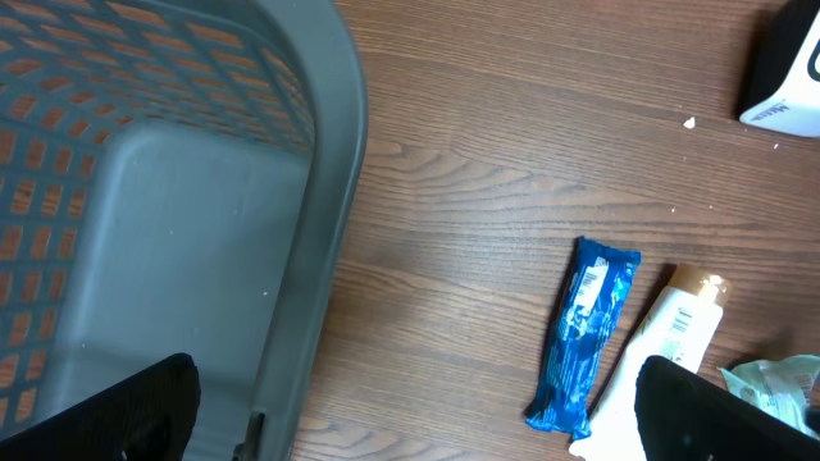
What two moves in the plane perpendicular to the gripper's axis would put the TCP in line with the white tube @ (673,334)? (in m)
0.237 metres right, 0.177 metres down
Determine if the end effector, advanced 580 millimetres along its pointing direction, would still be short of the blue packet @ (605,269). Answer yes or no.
no
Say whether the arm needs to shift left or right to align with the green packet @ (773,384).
right
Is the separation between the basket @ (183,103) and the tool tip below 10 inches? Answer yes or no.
no
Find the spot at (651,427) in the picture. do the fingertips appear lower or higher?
higher
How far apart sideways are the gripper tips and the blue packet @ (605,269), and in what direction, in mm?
179 millimetres right
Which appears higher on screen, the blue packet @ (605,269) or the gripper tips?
the blue packet @ (605,269)
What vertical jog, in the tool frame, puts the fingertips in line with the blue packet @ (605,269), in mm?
128 millimetres down
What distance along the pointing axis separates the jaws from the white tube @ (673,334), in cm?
22.5 centimetres
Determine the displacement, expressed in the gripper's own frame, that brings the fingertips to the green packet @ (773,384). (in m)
0.330 metres right, 0.218 metres down, 0.206 metres forward
